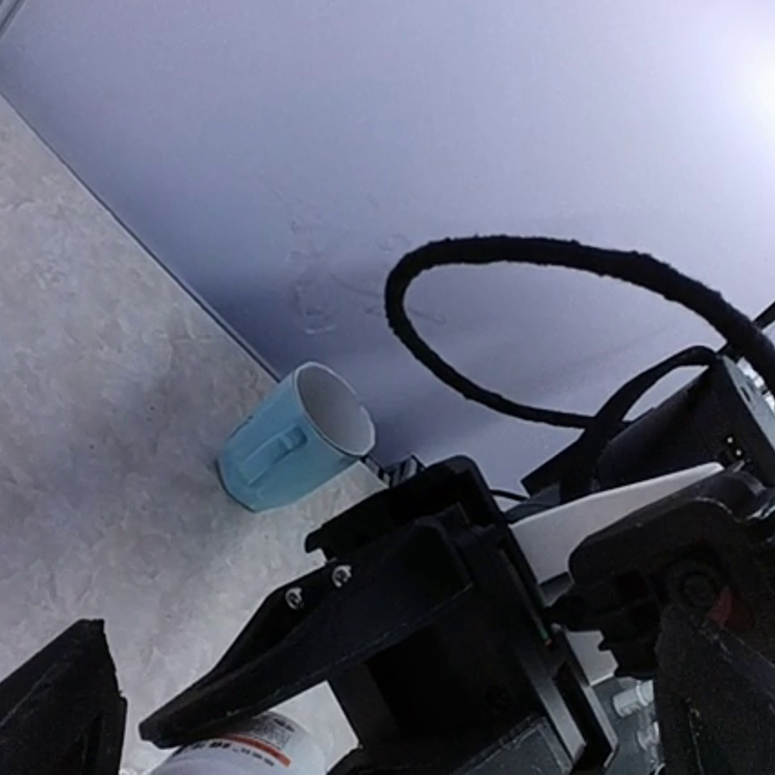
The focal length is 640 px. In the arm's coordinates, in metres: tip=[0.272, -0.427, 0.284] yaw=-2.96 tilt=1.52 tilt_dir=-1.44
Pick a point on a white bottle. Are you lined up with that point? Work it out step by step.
White bottle: pixel (270, 743)
Where the gripper would land if lowered vertically: (254, 721)
Offset right in the picture ≈ 0.001 m
Offset up in the picture ≈ -0.005 m
Picture right, in the arm's axes = (cos(yaw), sin(yaw)) = (cos(-2.96), sin(-2.96)) = (-0.984, -0.181)
Picture up, in the arm's axes = (-sin(yaw), cos(yaw)) = (0.181, -0.984)
Move = offset right · picture right + offset up · picture up = 0.001 · (-0.984, -0.181) + (-0.005) · (0.181, -0.984) = (-0.002, 0.005) m
Goal = tip + move = (0.272, -0.427) + (-0.002, 0.005) = (0.270, -0.422) m
Distance to move = √((-0.002)² + 0.005²) = 0.005 m
Lined up (within 0.02 m)? 0.005 < 0.02, so yes
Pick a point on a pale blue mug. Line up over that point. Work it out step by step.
Pale blue mug: pixel (310, 430)
Where the gripper would land if lowered vertically: (254, 721)
Offset right in the picture ≈ 0.093 m
Offset up in the picture ≈ 0.293 m
Picture right, in the arm's axes = (cos(yaw), sin(yaw)) = (cos(-2.96), sin(-2.96)) = (-0.984, -0.181)
Picture up, in the arm's axes = (-sin(yaw), cos(yaw)) = (0.181, -0.984)
Move = offset right · picture right + offset up · picture up = 0.093 · (-0.984, -0.181) + 0.293 · (0.181, -0.984) = (-0.038, -0.305) m
Goal = tip + move = (0.272, -0.427) + (-0.038, -0.305) = (0.234, -0.732) m
Distance to move = √((-0.038)² + (-0.305)²) = 0.307 m
Lined up before the move (within 0.02 m)? 0.307 ≥ 0.02, so no
